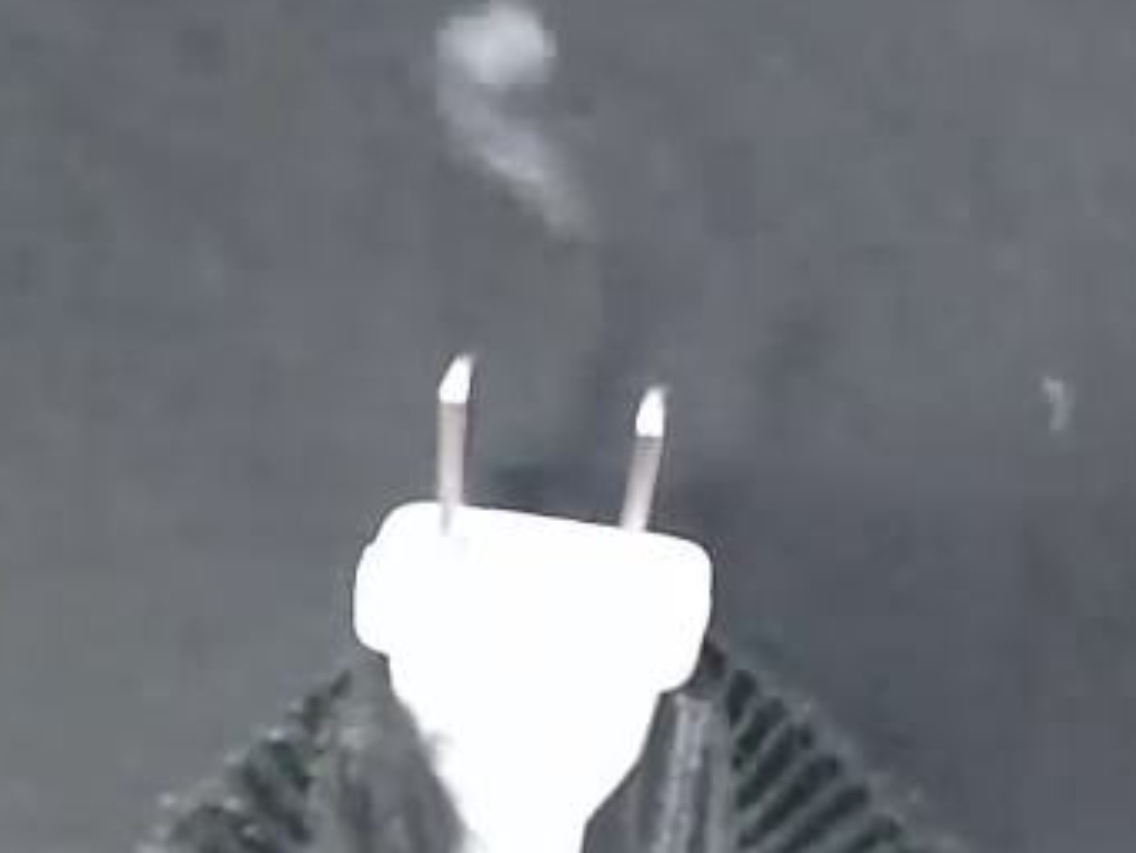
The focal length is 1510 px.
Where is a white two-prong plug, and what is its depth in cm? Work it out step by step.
Pixel: (534, 614)
Edge pixels: (357, 590), (652, 721)
Size in pixels = √((652 − 357)² + (721 − 590)²) = 323 px
Real size ≈ 2.3 cm
Distance = focal length × real size ÷ size in pixels = 1510 × 2.3 ÷ 323 = 10.8 cm
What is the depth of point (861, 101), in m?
0.11
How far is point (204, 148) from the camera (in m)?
0.11
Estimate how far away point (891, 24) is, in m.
0.11
